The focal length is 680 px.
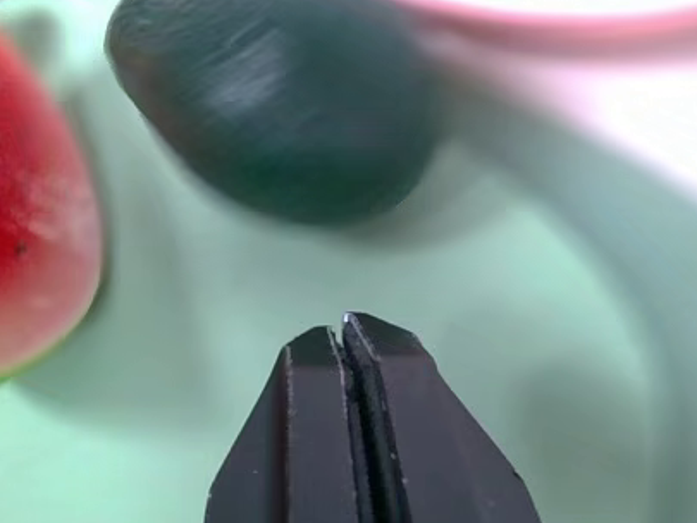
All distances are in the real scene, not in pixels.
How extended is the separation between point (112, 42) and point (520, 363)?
114 millimetres

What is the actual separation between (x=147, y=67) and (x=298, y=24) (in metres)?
0.036

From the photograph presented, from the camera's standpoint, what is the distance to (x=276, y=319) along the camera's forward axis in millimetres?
154

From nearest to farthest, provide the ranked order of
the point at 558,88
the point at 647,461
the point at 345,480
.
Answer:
the point at 345,480, the point at 647,461, the point at 558,88

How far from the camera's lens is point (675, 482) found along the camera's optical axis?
126mm

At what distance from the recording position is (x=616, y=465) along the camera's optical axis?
0.129 metres

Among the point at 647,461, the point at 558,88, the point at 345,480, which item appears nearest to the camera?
the point at 345,480

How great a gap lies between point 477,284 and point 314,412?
83mm

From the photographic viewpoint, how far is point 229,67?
0.132 m

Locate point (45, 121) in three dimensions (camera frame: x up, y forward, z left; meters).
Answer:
(0.033, 0.156, 0.072)

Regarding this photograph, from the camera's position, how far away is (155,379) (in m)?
0.158

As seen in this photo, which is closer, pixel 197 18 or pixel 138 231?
pixel 197 18

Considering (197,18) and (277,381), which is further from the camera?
(197,18)

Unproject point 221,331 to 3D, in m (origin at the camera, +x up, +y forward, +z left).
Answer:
(-0.016, 0.158, 0.030)

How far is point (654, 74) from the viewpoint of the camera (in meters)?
0.166

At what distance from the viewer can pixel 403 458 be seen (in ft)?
0.216

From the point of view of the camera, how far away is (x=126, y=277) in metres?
0.172

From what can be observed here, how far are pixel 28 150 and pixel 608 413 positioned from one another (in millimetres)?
134

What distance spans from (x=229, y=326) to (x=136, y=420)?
1.24 inches

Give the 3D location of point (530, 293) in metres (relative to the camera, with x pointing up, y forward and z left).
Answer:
(-0.007, 0.146, -0.038)

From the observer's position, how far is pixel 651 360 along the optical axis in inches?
5.39

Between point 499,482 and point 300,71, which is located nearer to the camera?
point 499,482

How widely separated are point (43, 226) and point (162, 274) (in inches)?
1.26
